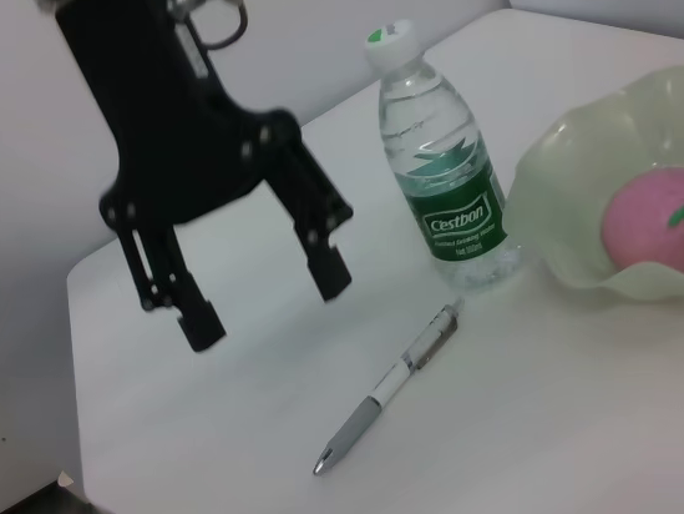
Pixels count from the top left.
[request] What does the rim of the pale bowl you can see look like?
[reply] The bowl's rim is wavy, rather like the edge of a petal.
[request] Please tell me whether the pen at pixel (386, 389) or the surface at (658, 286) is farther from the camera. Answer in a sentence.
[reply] The pen at pixel (386, 389) is more distant.
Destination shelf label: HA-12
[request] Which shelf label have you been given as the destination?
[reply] The destination shelf label is HA-12.
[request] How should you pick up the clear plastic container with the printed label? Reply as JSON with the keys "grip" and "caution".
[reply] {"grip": "close the jaws gently around its middle and keep it upright", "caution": "squeezing too hard could crush the thin plastic"}
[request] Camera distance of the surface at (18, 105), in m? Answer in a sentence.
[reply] That's 0.763 meters.
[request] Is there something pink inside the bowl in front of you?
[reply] Yes, a pink object.
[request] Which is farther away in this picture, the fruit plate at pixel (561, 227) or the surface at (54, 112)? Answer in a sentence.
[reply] I think the surface at (54, 112).
